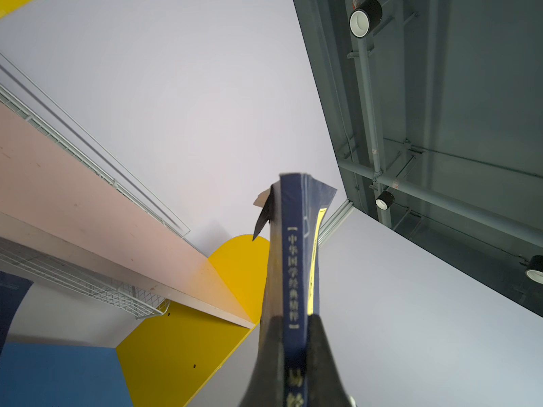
distance from camera to point column 229, row 115?
A) 36.7 cm B) 83.4 cm C) 24.3 cm D) 55.3 cm
-> D
distance from camera to point column 322, row 234?
A) 93.2 cm B) 45.3 cm
-> A
distance from camera to point column 359, row 387?
A) 120.0 cm B) 62.7 cm C) 32.8 cm
-> B
